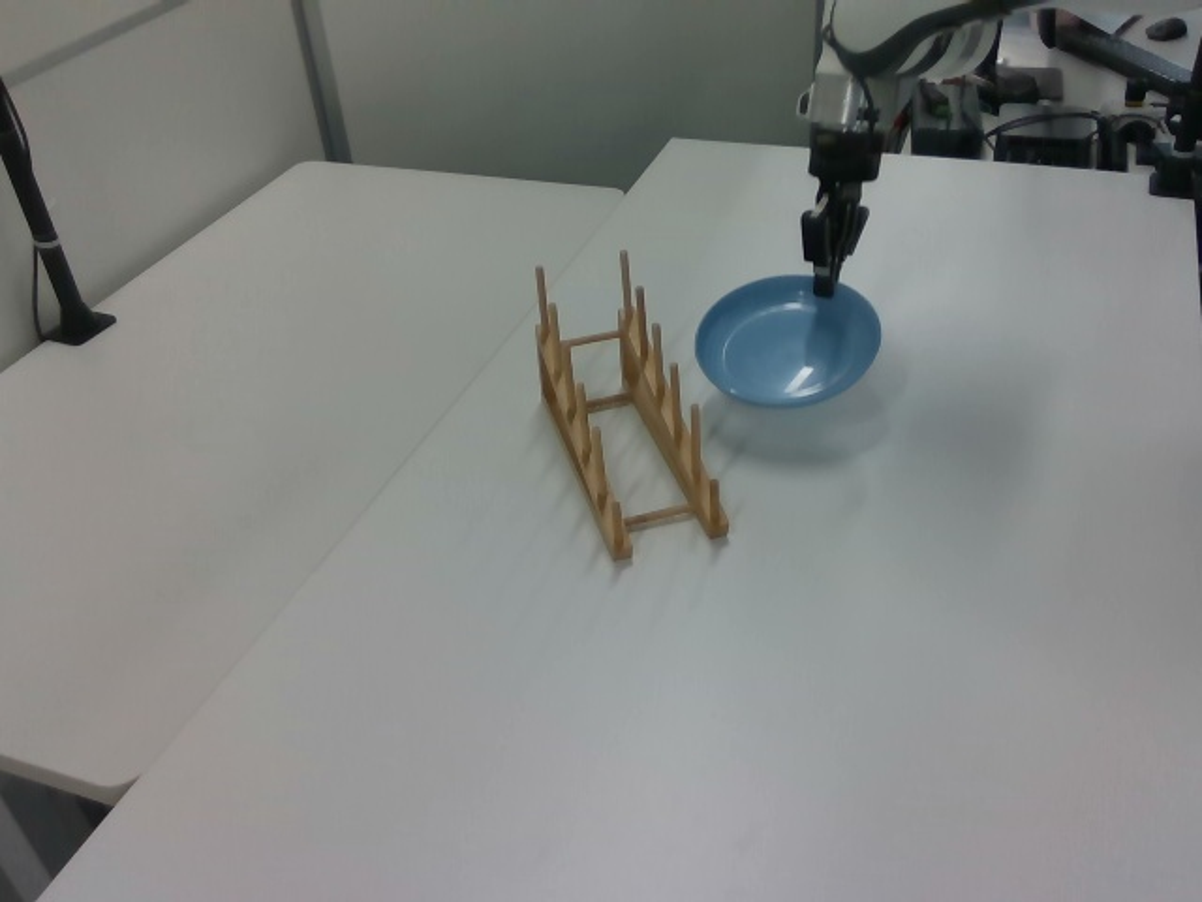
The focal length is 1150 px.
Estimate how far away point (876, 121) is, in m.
1.183
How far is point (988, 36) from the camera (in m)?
1.107
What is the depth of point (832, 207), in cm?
121.6
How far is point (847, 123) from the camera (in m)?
1.181
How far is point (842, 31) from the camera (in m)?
1.058
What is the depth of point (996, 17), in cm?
98.7
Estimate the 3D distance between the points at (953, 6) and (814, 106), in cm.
23.0
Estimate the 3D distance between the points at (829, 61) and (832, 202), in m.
0.142
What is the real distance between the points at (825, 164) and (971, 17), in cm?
24.8
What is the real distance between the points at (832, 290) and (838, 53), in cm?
28.2
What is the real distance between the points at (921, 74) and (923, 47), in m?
0.055
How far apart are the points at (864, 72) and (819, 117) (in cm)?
12.5
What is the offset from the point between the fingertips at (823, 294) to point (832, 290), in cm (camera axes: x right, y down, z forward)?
1.0, -0.4, -0.2
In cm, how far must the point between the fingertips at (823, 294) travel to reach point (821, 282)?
2.1
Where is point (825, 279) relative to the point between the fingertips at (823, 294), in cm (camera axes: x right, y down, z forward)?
-0.3, -1.3, -2.4
